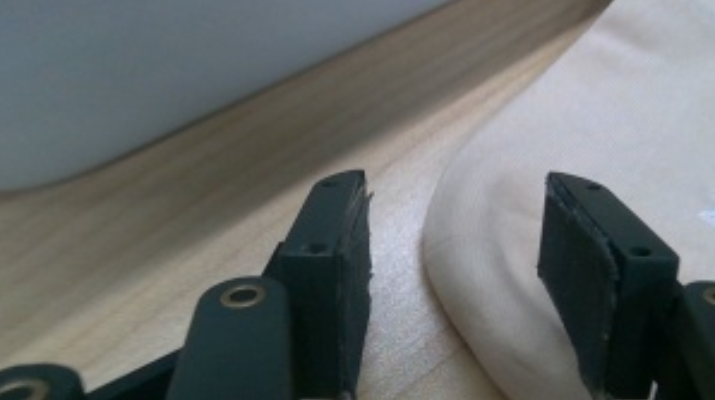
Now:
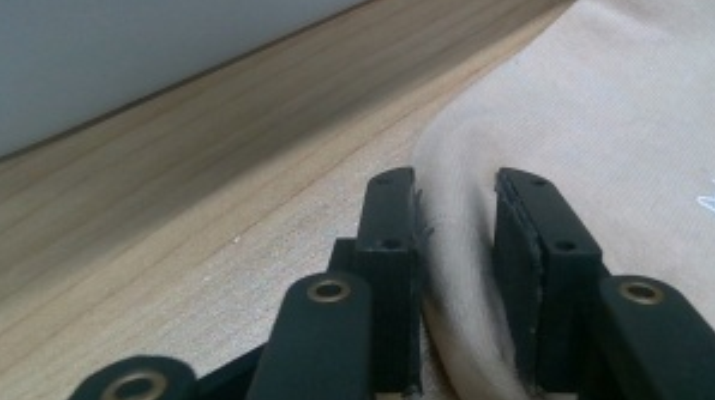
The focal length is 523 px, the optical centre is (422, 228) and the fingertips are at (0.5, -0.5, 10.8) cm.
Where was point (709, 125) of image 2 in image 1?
[705, 146]
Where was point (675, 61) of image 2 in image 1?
[673, 86]
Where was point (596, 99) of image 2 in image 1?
[605, 124]
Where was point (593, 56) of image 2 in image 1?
[601, 84]
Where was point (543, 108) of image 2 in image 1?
[558, 133]
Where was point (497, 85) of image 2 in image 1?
[514, 106]
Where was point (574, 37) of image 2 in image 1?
[583, 66]
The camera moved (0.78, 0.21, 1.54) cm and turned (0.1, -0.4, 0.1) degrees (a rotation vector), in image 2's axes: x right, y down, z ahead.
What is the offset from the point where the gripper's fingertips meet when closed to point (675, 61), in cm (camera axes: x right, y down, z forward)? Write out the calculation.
Match in image 1: (673, 86)
Lens distortion: small
Without the rotation = (673, 86) rotated by (-0.1, 0.4, -0.1) degrees = (677, 86)
Shift in y = 86 − 61 = 25 px
Pixels from centre = 86 − 228 = -142 px
Depth = (focal length × move down − pixels from centre × move ahead) ÷ shift = (523 × 0.21 − (-142) × 1.54) ÷ 25 = (109.83 − (-218.68)) ÷ 25 = 328.51 ÷ 25 = 13.1 cm
Right of the camera = (x − centre x) × depth ÷ focal length = (675 − 422) × 13.1 ÷ 523 = 6.3 cm
Down from the camera = (y − centre y) × depth ÷ focal length = (61 − 228) × 13.1 ÷ 523 = -4.2 cm
From the fingertips = (right, down, depth) − fingertips = (6.3, -4.2, 13.1) − (0.5, -0.5, 10.8) = (5.8, -3.7, 2.3) cm
If I closed now, would that point be between the fingertips? no
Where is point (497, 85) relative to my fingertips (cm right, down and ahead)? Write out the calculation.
Match in image 1: (514, 106)
Lens distortion: small
Without the rotation = (514, 106) rotated by (-0.1, 0.4, -0.1) degrees = (518, 107)
Shift in y = 107 − 85 = 22 px
Pixels from centre = 107 − 228 = -121 px
Depth = (focal length × move down − pixels from centre × move ahead) ÷ shift = (523 × 0.21 − (-121) × 1.54) ÷ 22 = (109.83 − (-186.34)) ÷ 22 = 296.17 ÷ 22 = 13.5 cm
Right of the camera = (x − centre x) × depth ÷ focal length = (497 − 422) × 13.5 ÷ 523 = 1.9 cm
Down from the camera = (y − centre y) × depth ÷ focal length = (85 − 228) × 13.5 ÷ 523 = -3.7 cm
From the fingertips = (right, down, depth) − fingertips = (1.9, -3.7, 13.5) − (0.5, -0.5, 10.8) = (1.4, -3.2, 2.7) cm
If I closed now, would that point be between the fingertips? no
